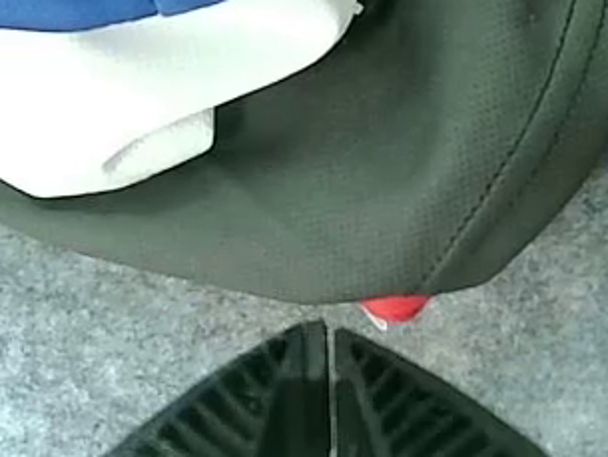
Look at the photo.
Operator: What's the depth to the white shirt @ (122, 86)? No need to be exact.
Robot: I'd estimate 18 centimetres.
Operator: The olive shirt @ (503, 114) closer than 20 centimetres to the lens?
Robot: yes
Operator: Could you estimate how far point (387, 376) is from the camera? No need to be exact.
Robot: Looks like 12 centimetres.
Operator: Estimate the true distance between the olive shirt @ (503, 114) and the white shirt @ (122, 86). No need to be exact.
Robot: It comes to 7 centimetres.
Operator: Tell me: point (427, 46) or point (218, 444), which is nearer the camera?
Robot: Point (218, 444), it seems.
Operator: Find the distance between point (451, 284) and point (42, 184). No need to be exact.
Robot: About 9 centimetres.
